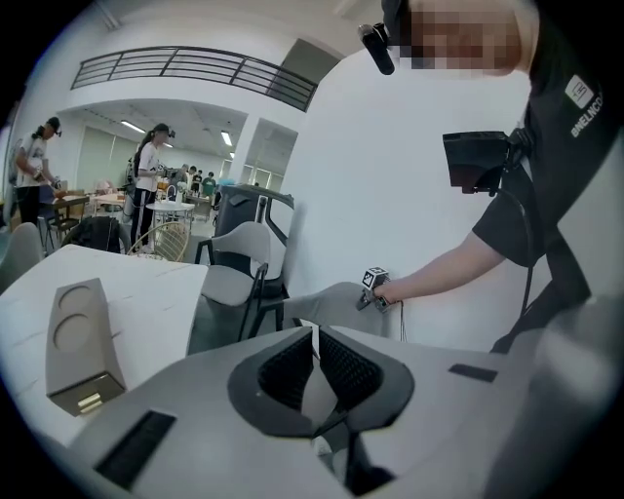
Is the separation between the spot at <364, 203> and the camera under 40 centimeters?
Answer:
no
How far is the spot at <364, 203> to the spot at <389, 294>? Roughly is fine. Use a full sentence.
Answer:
Between the spot at <364, 203> and the spot at <389, 294>, the distance is 55 centimeters.
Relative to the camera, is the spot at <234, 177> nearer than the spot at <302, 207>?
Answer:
no
